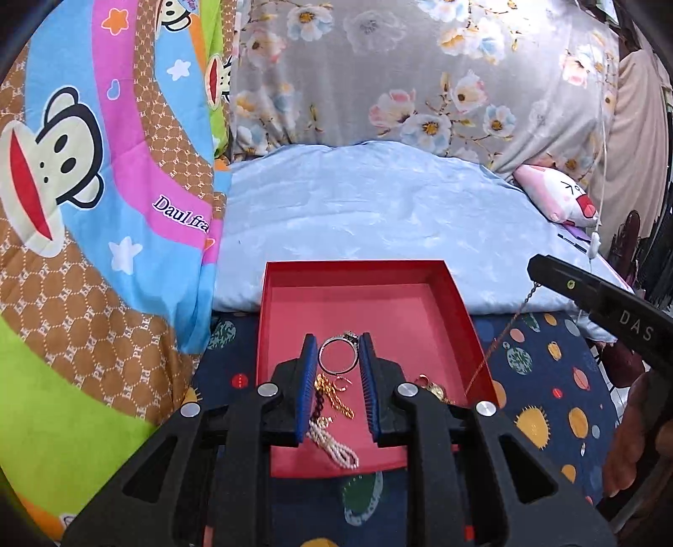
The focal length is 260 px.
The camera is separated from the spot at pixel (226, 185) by 56.7 centimeters.
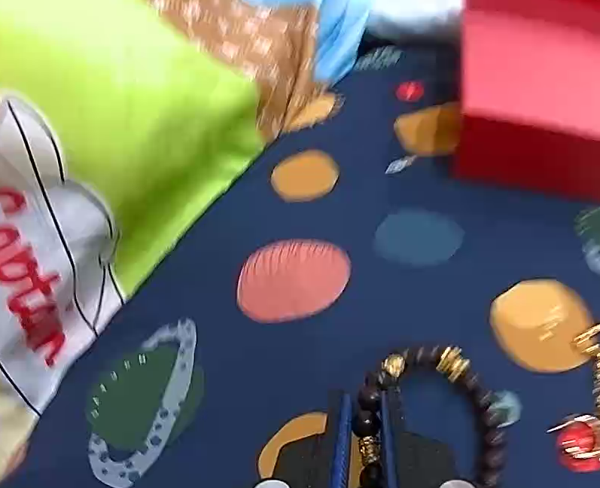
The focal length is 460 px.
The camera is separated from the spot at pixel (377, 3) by 40.5 centimeters.
